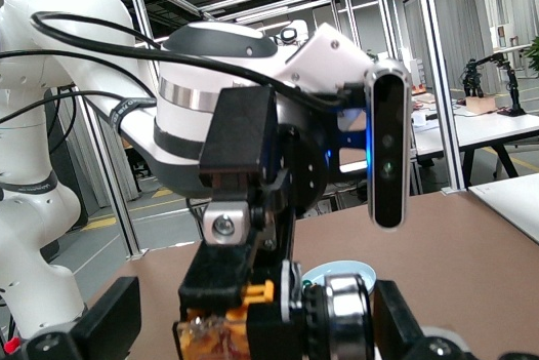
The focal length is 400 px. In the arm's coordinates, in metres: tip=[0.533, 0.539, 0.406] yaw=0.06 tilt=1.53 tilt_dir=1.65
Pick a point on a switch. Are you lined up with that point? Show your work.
Switch: pixel (315, 337)
Spot straight below the gripper: (260, 287)
Offset right in the picture ≈ 0.019 m
Offset up in the picture ≈ -0.029 m
Picture right, in the arm's axes = (cos(yaw), sin(yaw)) = (cos(0.06), sin(0.06)) = (0.998, 0.060)
Picture up, in the arm's axes = (-sin(yaw), cos(yaw)) = (-0.060, 0.998)
Move = offset right * picture right + offset up * picture up = 0.019 * (0.998, 0.060) + (-0.029) * (-0.060, 0.998) = (0.021, -0.028) m
Goal = tip + move = (0.533, 0.539) + (0.021, -0.028) = (0.554, 0.511) m
Length of the move = sqrt(0.021^2 + (-0.028)^2) = 0.035 m
Lined up (within 0.02 m)? 0.035 >= 0.02, so no
